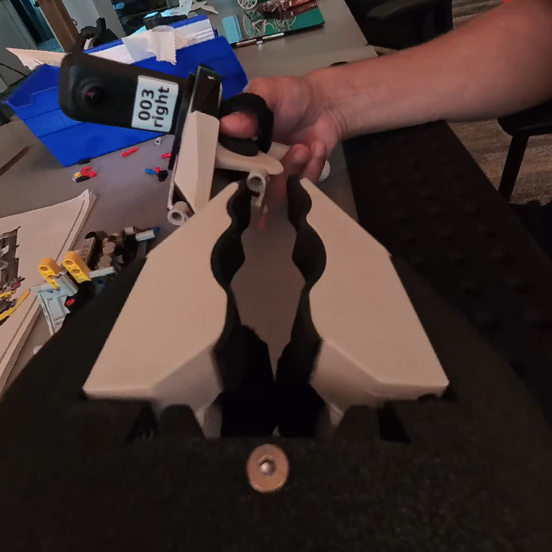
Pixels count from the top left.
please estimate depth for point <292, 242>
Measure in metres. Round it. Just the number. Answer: 0.28
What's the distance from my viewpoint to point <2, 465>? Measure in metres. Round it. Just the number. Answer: 0.06
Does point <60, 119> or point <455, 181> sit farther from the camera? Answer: point <60, 119>
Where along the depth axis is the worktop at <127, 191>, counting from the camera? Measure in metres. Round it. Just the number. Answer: 0.39
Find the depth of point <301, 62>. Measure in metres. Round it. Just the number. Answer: 0.57
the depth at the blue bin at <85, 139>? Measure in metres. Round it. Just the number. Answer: 0.45
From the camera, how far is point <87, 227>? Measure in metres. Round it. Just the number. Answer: 0.36
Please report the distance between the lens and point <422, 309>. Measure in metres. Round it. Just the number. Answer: 0.08
